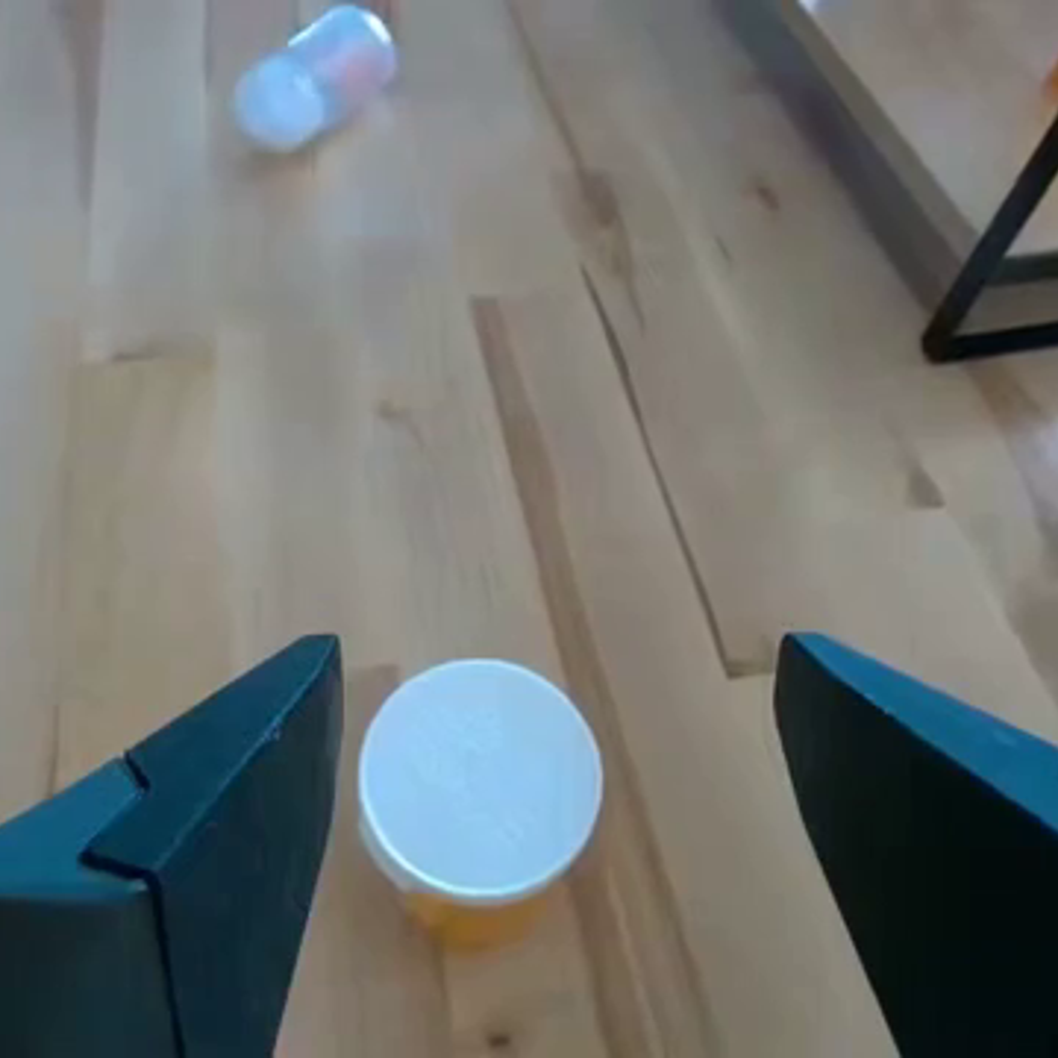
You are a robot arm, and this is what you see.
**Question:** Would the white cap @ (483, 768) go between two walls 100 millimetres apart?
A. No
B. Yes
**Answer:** B

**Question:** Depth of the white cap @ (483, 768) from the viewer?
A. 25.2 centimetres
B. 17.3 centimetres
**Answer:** B

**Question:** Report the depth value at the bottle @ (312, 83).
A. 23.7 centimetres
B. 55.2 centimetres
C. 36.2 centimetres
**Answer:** C

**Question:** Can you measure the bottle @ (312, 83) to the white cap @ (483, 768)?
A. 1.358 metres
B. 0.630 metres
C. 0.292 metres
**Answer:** C

